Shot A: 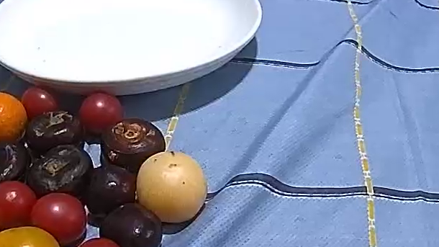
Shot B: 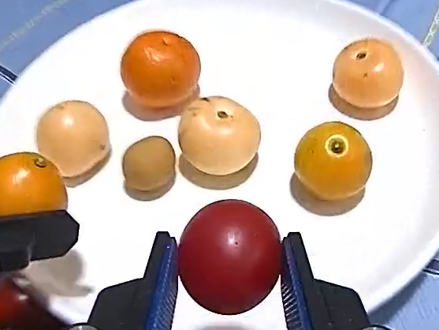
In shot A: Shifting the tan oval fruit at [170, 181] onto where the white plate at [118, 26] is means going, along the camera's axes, 5.3 centimeters to the left, 13.9 centimeters up and 18.1 centimeters forward.
